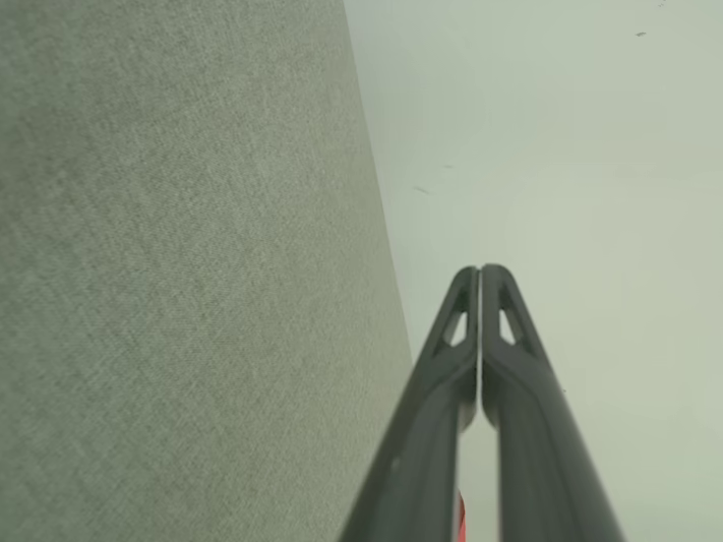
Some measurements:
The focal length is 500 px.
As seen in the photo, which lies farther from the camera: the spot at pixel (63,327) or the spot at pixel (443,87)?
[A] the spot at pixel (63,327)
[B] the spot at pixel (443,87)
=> [B] the spot at pixel (443,87)
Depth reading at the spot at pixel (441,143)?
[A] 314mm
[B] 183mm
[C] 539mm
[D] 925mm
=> [C] 539mm
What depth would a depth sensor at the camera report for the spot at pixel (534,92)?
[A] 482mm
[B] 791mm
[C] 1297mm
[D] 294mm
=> [A] 482mm
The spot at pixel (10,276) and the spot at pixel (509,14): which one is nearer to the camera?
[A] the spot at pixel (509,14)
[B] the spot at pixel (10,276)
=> [B] the spot at pixel (10,276)
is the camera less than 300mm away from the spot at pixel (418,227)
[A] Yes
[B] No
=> [B] No
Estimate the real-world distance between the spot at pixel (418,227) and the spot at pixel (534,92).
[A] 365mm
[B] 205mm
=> [B] 205mm
